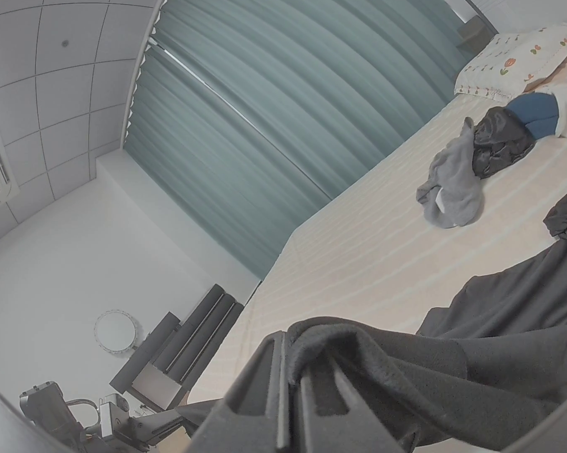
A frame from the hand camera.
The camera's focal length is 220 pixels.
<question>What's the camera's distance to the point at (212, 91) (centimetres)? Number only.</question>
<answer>172</answer>
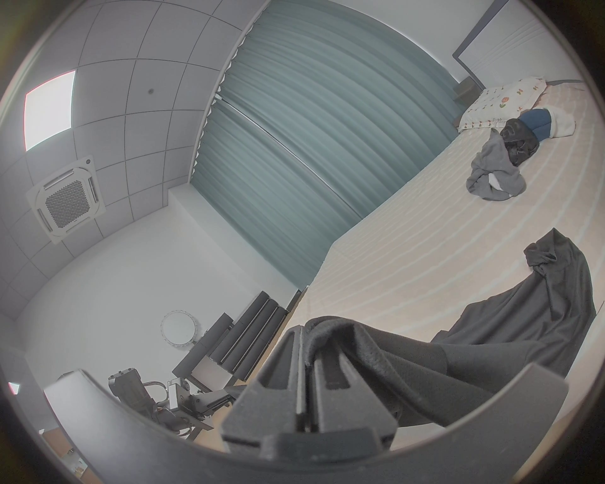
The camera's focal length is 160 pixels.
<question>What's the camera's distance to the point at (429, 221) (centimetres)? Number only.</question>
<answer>53</answer>
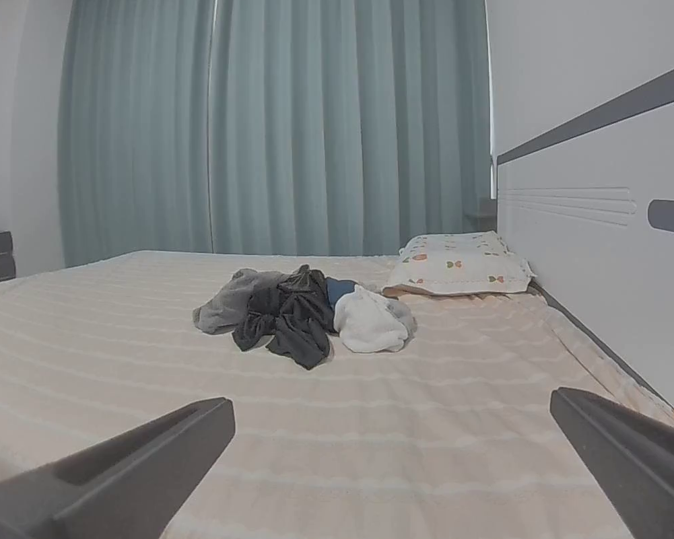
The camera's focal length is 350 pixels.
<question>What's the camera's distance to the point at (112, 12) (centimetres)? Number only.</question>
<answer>209</answer>
